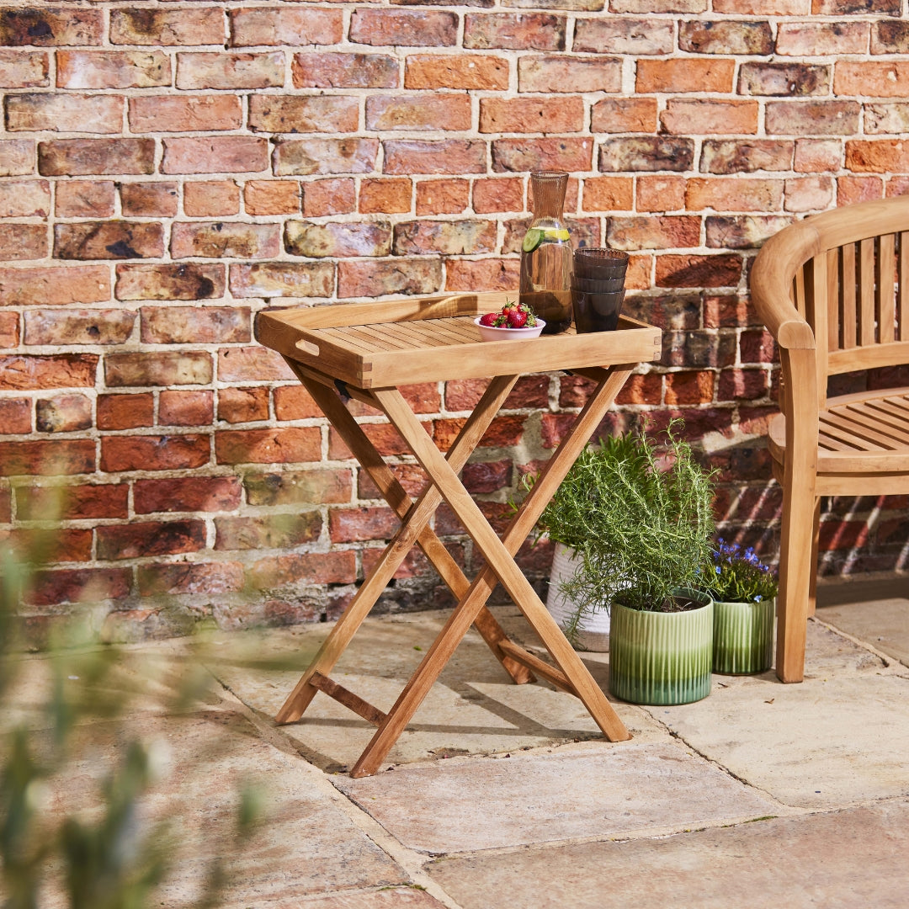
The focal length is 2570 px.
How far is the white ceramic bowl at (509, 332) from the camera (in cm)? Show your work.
Edge pixels: (473, 323), (545, 326)
Real size ≈ 13.3 cm
Size in the image = sqrt((545 - 473)^2 + (326 - 323)^2) = 72 px
Depth = focal length * real size / size in the image = 2570 * 13.3 / 72 = 474.7 cm
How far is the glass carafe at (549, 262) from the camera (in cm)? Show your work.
Edge pixels: (545, 170), (545, 332)
Real size ≈ 31.2 cm
Size in the image = 332 - 170 = 162 px
Depth = focal length * real size / size in the image = 2570 * 31.2 / 162 = 495.0 cm
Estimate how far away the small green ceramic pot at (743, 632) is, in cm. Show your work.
Edge pixels: (743, 602), (743, 674)
Real size ≈ 16.3 cm
Size in the image = 674 - 602 = 72 px
Depth = focal length * real size / size in the image = 2570 * 16.3 / 72 = 581.8 cm
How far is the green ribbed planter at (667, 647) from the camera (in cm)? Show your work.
Edge pixels: (677, 590), (677, 705)
Real size ≈ 24.4 cm
Size in the image = 705 - 590 = 115 px
Depth = focal length * real size / size in the image = 2570 * 24.4 / 115 = 545.3 cm
